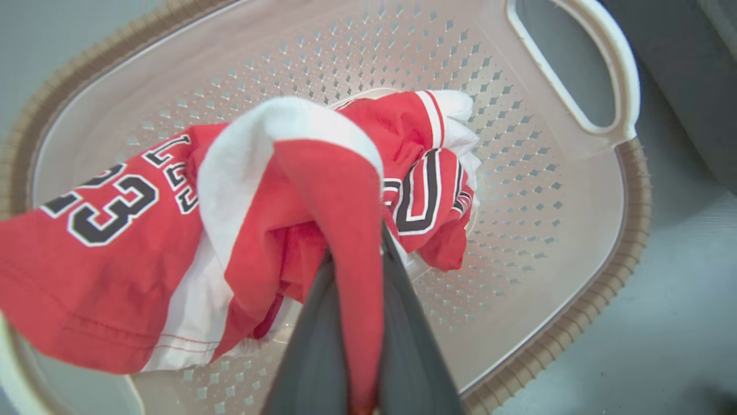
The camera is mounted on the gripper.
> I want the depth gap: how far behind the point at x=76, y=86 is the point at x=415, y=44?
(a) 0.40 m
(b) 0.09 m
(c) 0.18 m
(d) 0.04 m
b
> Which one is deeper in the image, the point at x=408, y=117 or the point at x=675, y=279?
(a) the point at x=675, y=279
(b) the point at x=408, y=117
a
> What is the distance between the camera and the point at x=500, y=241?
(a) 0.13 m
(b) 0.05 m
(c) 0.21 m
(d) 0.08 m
c
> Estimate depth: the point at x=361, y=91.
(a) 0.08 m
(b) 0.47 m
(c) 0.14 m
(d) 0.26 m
d
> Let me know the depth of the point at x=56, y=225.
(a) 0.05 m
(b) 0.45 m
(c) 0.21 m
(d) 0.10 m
d
